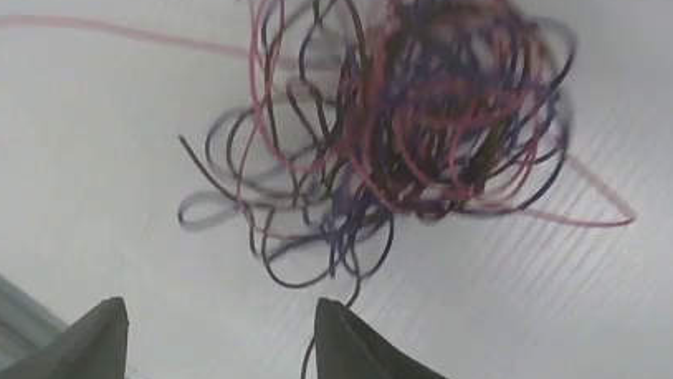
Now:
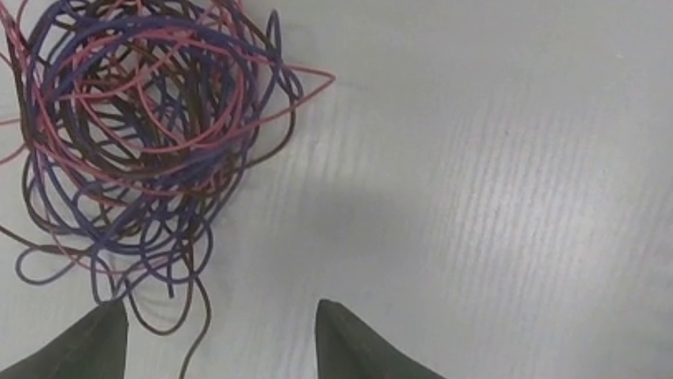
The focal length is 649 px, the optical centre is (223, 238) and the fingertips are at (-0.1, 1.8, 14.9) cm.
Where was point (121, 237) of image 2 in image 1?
[307, 205]
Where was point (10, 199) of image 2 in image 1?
[212, 128]
